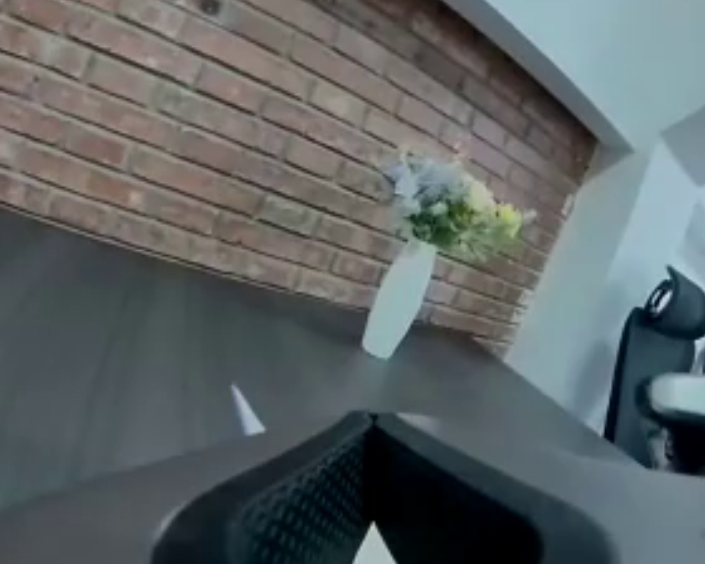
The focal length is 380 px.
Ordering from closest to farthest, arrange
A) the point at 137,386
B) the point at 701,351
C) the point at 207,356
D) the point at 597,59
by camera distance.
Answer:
the point at 137,386 → the point at 207,356 → the point at 597,59 → the point at 701,351

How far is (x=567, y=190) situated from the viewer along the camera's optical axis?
96.7 cm

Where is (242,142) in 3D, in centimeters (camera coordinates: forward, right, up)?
(61.7, -19.1, 23.9)

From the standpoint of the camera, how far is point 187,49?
1.717 ft

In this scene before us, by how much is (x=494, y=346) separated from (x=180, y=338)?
88.5 cm

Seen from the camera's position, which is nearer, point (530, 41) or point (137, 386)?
point (137, 386)

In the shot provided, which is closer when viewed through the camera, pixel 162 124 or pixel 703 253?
pixel 162 124

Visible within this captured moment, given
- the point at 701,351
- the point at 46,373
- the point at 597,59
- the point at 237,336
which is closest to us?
the point at 46,373

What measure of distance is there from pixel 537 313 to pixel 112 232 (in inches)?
41.43

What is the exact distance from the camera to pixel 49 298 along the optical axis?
375 millimetres

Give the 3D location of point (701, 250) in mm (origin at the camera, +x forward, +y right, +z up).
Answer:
(1484, 1723, 110)

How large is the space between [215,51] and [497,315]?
92.4 cm

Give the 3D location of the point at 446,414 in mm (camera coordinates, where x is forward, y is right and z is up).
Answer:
(529, 133, -191)

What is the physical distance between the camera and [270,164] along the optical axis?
25.56 inches

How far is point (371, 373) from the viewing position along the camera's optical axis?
56.6 centimetres

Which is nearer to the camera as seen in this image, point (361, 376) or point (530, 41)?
point (361, 376)

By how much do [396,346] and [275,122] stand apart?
1.522 feet

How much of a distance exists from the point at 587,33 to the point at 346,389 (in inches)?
34.21

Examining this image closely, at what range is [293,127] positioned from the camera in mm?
639

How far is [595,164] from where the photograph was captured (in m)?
0.946

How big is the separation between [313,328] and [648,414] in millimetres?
503

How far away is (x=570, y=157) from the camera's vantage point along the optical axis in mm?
927

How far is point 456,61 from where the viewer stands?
0.704 m
